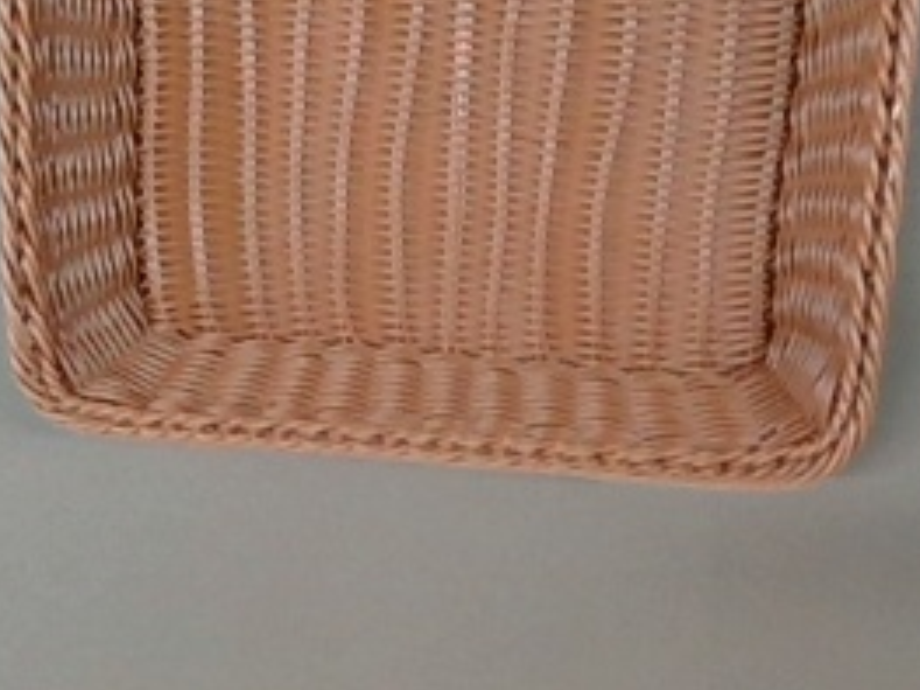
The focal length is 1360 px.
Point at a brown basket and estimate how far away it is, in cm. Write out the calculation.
Pixel: (442, 127)
Edge pixels: (3, 100), (900, 161)
Size in pixels = √((900 - 3)² + (161 - 100)²) = 899 px
True size ≈ 34.3 cm
Distance from the camera = focal length × true size / size in pixels = 1360 × 34.3 / 899 = 51.9 cm
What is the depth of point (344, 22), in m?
0.562
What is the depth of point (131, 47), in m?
0.569
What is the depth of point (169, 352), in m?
0.586
